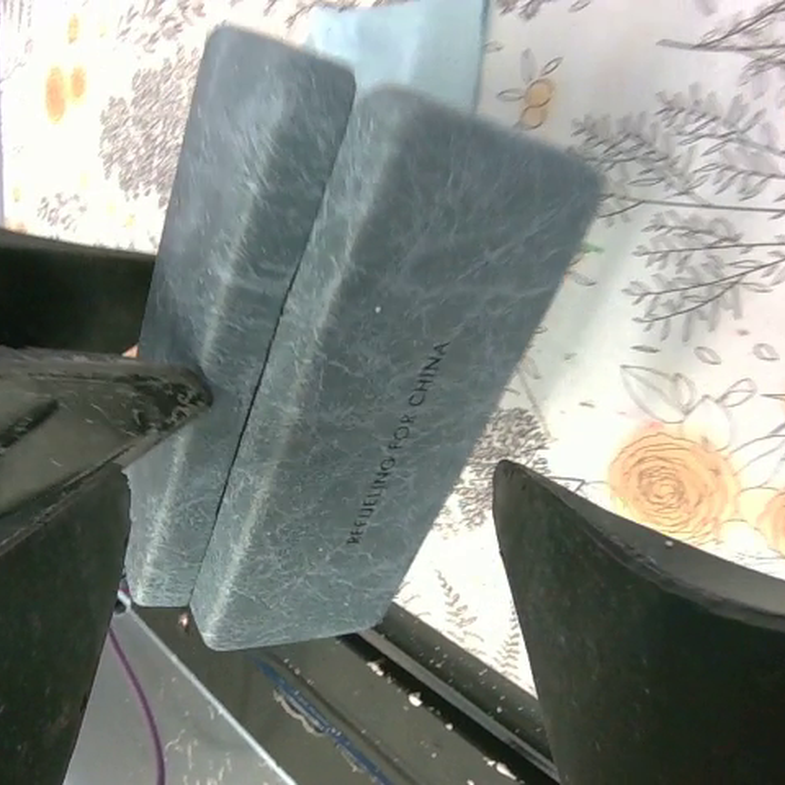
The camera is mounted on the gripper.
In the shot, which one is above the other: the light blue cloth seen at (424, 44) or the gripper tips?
the light blue cloth seen at (424, 44)

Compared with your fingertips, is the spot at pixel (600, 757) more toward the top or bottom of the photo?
bottom

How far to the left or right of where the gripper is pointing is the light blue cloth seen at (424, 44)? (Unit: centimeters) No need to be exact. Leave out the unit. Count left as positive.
-5

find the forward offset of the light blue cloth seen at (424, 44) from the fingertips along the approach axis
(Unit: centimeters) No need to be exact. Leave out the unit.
20

